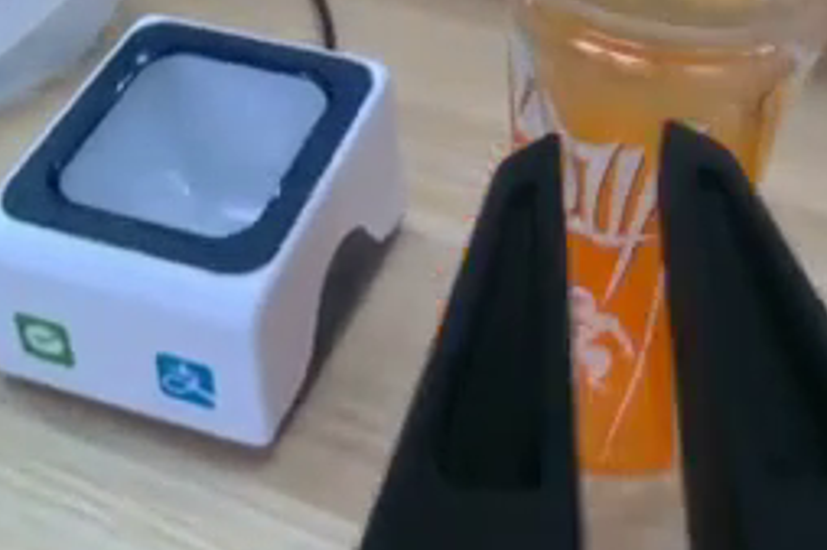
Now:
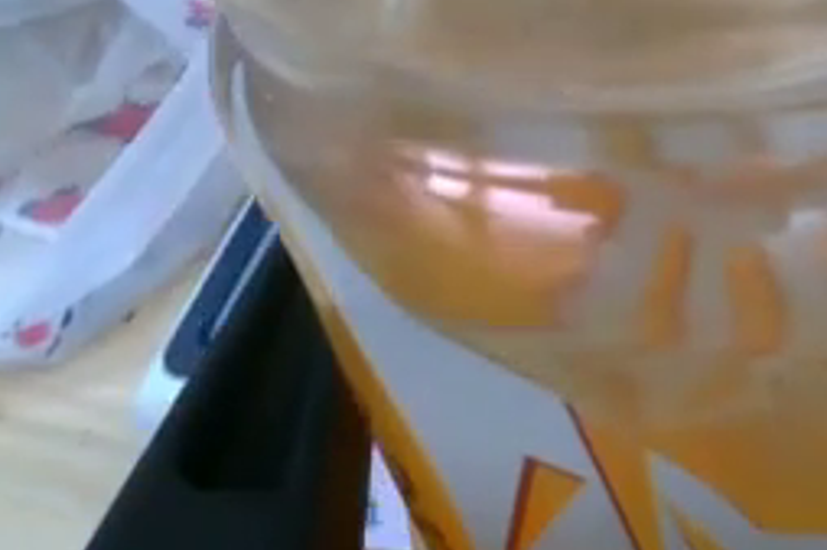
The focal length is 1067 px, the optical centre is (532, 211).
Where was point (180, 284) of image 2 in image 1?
[26, 113]
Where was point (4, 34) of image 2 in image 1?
out of view
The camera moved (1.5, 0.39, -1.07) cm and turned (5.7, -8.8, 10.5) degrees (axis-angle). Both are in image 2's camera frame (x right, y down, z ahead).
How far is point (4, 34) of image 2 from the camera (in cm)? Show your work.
Match in image 1: out of view, so can't triangulate
Estimated depth ≈ 63.1 cm
